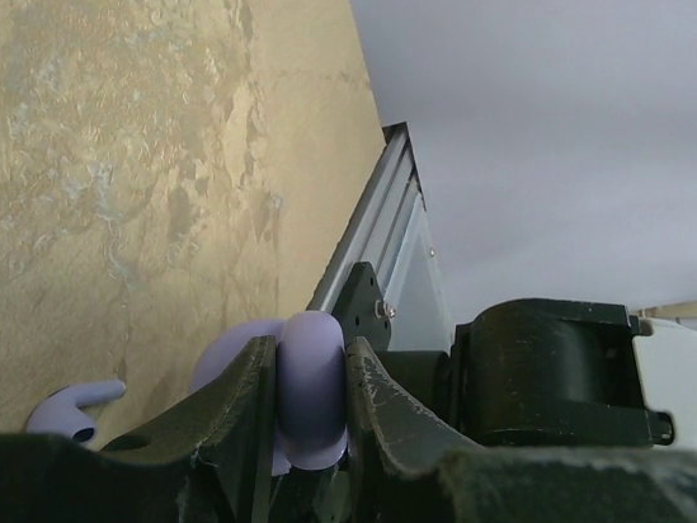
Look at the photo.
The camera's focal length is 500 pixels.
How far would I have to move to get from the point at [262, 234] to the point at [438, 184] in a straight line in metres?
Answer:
about 0.307 m
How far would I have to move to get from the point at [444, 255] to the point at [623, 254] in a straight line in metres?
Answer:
about 0.183 m
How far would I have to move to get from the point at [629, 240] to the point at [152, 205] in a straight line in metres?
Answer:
about 0.484 m
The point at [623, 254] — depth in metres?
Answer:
about 0.515 m
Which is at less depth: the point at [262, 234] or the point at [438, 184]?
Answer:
the point at [262, 234]
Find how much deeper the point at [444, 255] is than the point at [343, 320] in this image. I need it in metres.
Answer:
about 0.265 m
